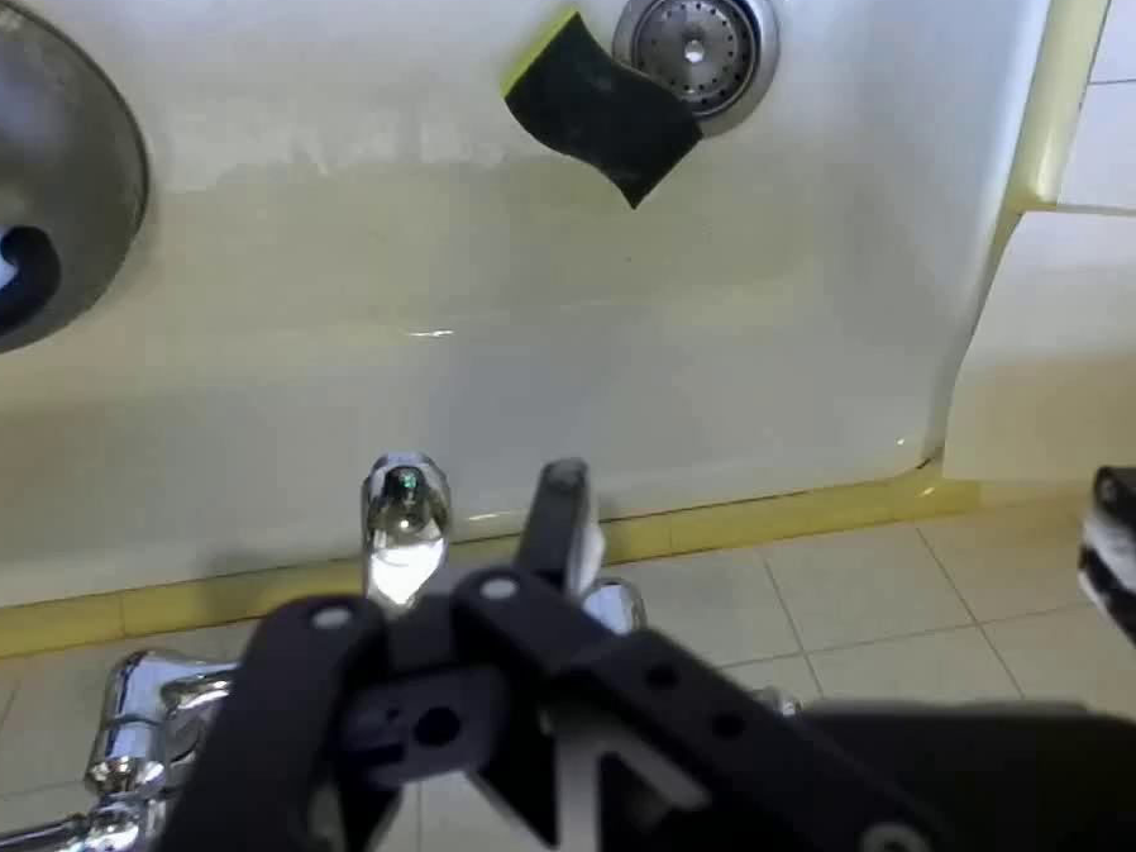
> What length does the sponge seen at (592, 106) have?
A) 0.052 meters
B) 0.113 meters
B) 0.113 meters
> How much jaw opening does the sponge seen at (592, 106) require?
A) 0.038 meters
B) 0.067 meters
B) 0.067 meters
> Find the depth of the sponge seen at (592, 106).
A) 0.581 meters
B) 1.056 meters
A) 0.581 meters
> the depth at the metal drain seen at (698, 39)?
A) 1.083 meters
B) 0.335 meters
C) 0.602 meters
D) 0.187 meters
C) 0.602 meters
